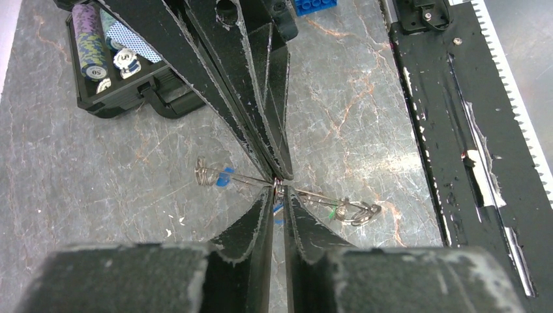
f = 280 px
When pixel 179,169 and pixel 378,216 are compared by distance to the camera, the closer is pixel 378,216.
The camera is separated from pixel 329,47 by 427 mm.
In terms of distance to the camera, between pixel 176,22 and pixel 518,130 the larger belongs to pixel 518,130.
The estimated depth of pixel 428,19 from the camera is 395 mm.
Pixel 405,167 sits 359 mm from the camera.
The distance of pixel 378,216 from pixel 428,19 is about 286 mm.
